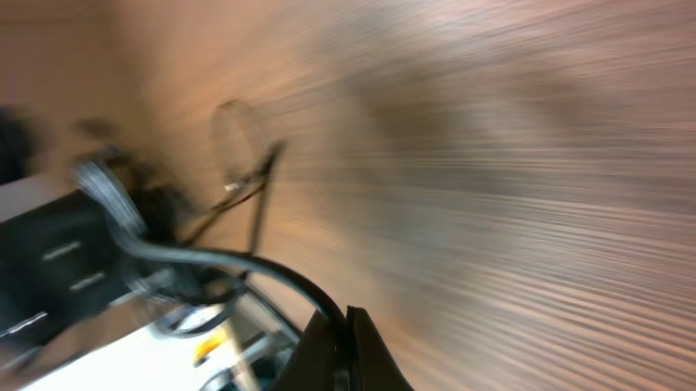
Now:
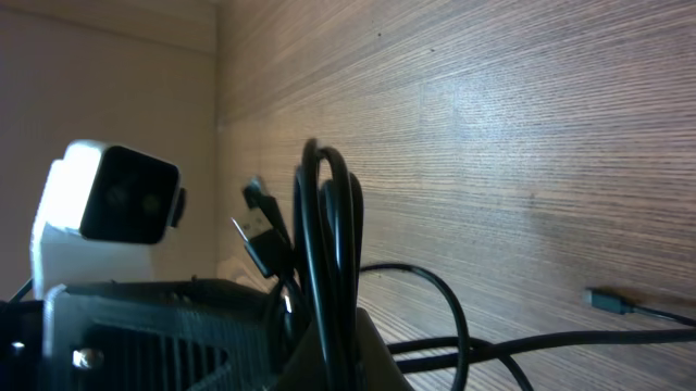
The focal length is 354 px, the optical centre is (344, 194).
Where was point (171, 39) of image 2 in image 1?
[42, 15]
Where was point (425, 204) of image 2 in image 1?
[281, 103]
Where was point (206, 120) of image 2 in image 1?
[120, 90]
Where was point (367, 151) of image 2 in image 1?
[229, 69]
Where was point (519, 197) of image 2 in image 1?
[331, 65]
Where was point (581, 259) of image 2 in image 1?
[386, 106]
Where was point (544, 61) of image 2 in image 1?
out of view
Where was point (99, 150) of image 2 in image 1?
out of view
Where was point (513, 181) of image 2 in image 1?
[323, 51]
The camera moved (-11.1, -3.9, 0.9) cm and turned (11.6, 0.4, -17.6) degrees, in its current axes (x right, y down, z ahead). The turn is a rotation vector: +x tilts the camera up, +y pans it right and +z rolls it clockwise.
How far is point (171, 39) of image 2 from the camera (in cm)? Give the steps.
Same point in image 1: (42, 15)
Lens distortion: small
With the camera's turn undone = (42, 15) rotated by (-11.6, -0.4, 17.6) degrees = (119, 23)
Disparity in x = 119 - 171 = -52 px
Pixels from centre = 119 - 344 = -225 px
Depth = (focal length * move right - pixels from centre * move ahead) / disparity = (354 * (-11.1) - (-225) * 0.9) / (-52) = (-3929.4 - (-202.5)) / (-52) = -3726.9 / (-52) = 71.7 cm
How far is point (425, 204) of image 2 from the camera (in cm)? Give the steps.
Same point in image 1: (281, 103)
Lens distortion: small
With the camera's turn undone = (281, 103) rotated by (-11.6, -0.4, 17.6) degrees = (299, 161)
Disparity in x = 299 - 425 = -126 px
Pixels from centre = 299 - 344 = -45 px
Depth = (focal length * move right - pixels from centre * move ahead) / disparity = (354 * (-11.1) - (-45) * 0.9) / (-126) = (-3929.4 - (-40.5)) / (-126) = -3888.9 / (-126) = 30.9 cm
